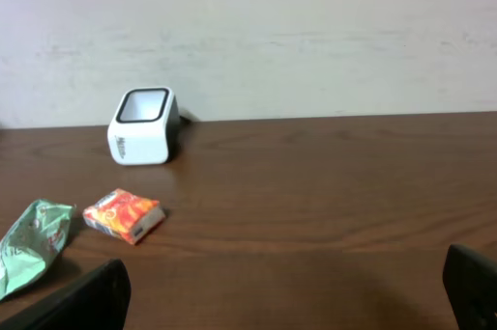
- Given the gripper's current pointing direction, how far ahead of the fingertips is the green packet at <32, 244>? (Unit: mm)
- That'd be 163 millimeters.
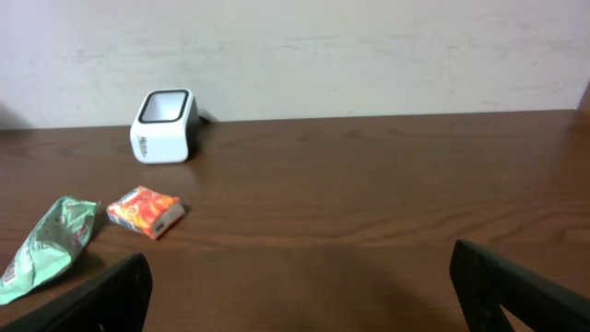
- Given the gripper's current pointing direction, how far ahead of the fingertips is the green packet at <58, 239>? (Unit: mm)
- That'd be 164 millimeters.
